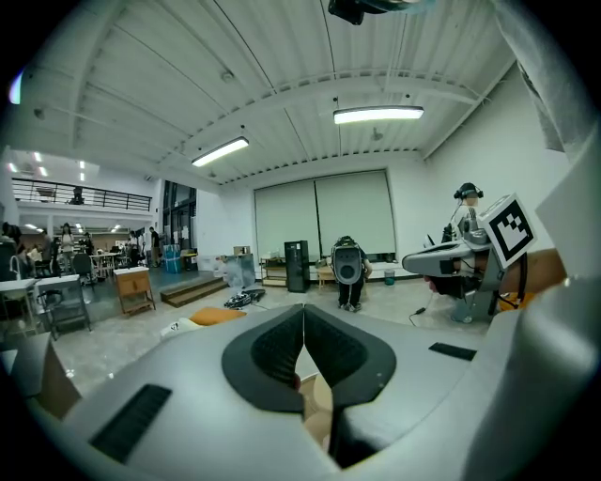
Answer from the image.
Comparing point (209, 243) with point (274, 139), the object at greater depth is point (209, 243).
Seen from the camera, point (291, 278) lies at a depth of 2.88 meters.
The z-distance from the camera to point (397, 266) is 2.73 meters.
The estimated depth of point (254, 174) from the camera is 3.77 meters.
Point (314, 161) lies at roughly 3.32 meters from the camera.
